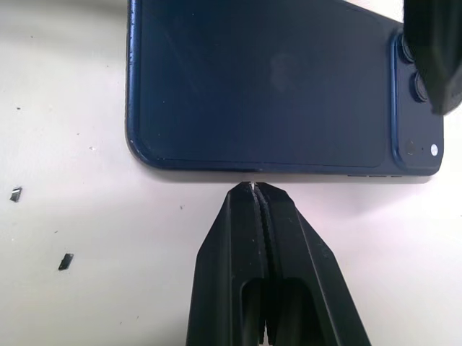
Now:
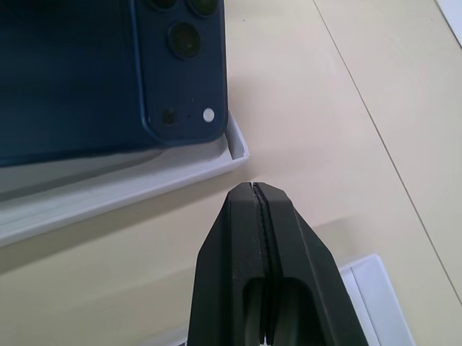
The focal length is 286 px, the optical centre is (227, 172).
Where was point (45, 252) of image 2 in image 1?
out of view
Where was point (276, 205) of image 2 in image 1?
on the gripper
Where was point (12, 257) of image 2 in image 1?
out of view
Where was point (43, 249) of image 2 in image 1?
out of view
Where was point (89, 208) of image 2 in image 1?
out of view
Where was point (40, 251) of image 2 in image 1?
out of view
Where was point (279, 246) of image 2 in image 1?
on the gripper
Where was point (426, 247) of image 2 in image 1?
out of view
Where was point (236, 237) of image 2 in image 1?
on the gripper
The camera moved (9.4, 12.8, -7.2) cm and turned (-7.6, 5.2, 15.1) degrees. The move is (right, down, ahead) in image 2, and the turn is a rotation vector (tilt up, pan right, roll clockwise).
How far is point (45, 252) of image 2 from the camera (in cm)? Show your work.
Same point in image 1: out of view, so can't triangulate
Depth by eye ≈ 14.2 cm
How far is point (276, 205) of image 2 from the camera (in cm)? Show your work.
Same point in image 1: it moves with the camera, so can't triangulate
Depth by eye ≈ 7.6 cm
